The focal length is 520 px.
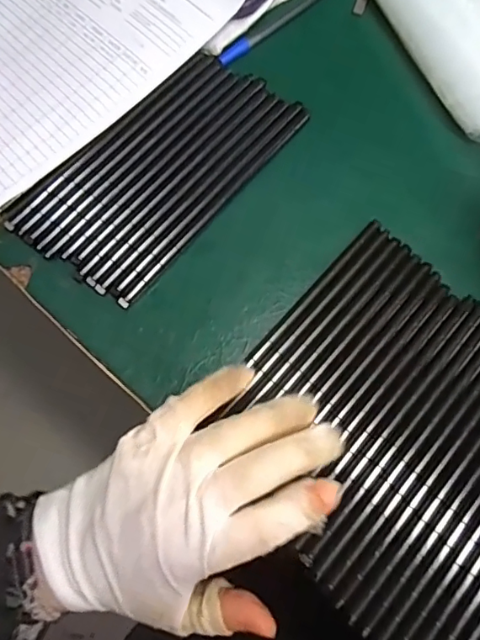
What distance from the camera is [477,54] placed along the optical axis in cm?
31.7

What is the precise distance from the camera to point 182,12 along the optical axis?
356mm

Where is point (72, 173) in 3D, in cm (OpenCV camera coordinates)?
(-10.6, -9.3, 33.2)

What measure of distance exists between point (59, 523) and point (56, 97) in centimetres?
26.5

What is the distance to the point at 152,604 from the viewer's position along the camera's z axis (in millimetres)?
250

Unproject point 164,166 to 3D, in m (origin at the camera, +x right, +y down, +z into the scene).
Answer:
(-0.048, -0.099, 0.334)

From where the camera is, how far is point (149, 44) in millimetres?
351

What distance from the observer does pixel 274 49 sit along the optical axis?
1.188ft

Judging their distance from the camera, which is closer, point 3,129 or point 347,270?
point 347,270

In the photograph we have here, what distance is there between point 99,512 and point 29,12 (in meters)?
0.355

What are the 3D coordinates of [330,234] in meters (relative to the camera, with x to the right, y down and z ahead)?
(0.066, -0.063, 0.375)

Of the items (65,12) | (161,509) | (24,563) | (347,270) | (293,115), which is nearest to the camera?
(161,509)

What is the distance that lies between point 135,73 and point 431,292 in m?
0.241

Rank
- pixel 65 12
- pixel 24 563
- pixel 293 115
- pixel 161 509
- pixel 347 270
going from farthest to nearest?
pixel 65 12
pixel 293 115
pixel 347 270
pixel 24 563
pixel 161 509

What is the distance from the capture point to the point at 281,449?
24.0 cm

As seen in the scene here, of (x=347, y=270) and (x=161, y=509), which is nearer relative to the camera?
(x=161, y=509)

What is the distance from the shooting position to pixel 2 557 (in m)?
0.262

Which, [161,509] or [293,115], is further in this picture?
[293,115]

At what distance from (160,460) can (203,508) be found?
0.031 meters

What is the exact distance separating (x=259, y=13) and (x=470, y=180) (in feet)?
0.616

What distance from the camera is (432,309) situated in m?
0.297

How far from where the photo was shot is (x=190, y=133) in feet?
1.114

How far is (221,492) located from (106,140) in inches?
9.04
